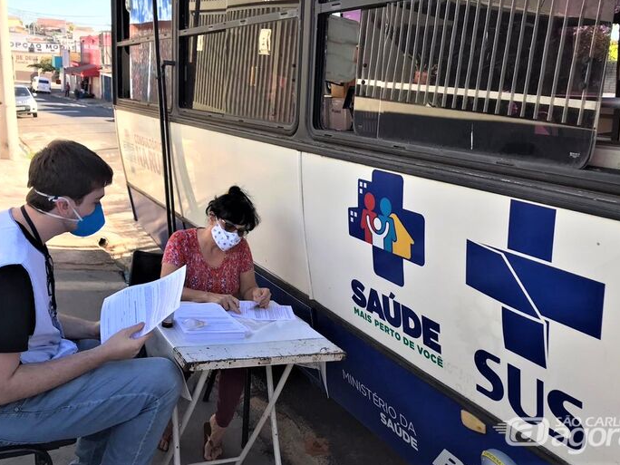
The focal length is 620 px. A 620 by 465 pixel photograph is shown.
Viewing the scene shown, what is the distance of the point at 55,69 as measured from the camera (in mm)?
74350

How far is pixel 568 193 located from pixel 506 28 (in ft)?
1.73

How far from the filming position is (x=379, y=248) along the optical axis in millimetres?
2216

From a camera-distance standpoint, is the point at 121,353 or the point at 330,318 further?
the point at 330,318

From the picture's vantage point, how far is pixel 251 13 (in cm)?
311

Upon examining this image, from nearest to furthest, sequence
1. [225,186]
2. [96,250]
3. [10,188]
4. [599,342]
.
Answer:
[599,342]
[225,186]
[96,250]
[10,188]

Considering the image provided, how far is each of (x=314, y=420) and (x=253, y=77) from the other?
75.7 inches

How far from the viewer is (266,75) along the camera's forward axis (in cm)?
304

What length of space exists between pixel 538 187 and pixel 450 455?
95 cm

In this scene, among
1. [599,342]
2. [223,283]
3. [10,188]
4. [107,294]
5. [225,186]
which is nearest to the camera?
[599,342]

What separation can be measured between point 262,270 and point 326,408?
999mm

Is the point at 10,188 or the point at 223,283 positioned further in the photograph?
the point at 10,188

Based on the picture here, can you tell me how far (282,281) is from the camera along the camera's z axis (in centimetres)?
307

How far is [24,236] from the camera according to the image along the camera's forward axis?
6.24 ft

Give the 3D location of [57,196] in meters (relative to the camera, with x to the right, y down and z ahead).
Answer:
(-0.80, -0.11, 1.96)

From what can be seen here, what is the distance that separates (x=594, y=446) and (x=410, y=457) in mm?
887

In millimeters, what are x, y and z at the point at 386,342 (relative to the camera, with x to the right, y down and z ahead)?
(280, 401, 2273)

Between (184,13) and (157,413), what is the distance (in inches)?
106

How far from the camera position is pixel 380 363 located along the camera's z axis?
2332 millimetres

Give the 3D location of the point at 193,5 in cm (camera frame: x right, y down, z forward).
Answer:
(-71, -138, 378)

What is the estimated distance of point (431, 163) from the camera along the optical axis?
197 centimetres

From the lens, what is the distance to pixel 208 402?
139 inches

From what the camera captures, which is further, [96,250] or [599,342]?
[96,250]
